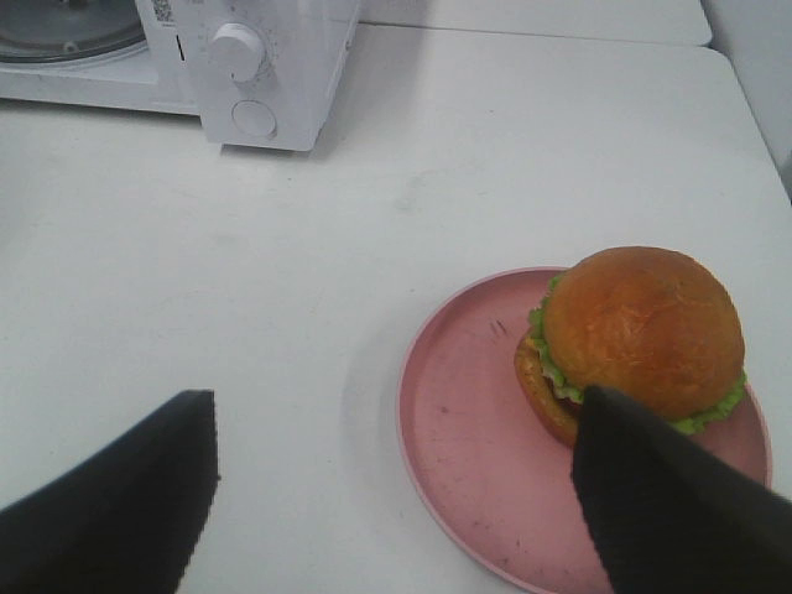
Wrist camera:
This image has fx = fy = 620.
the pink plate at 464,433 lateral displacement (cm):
right: 4.6
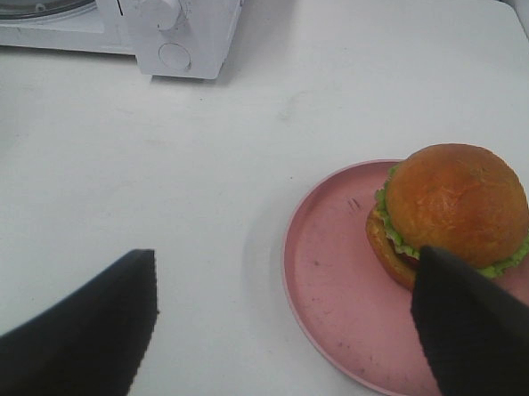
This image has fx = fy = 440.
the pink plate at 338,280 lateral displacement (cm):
right: 5.0
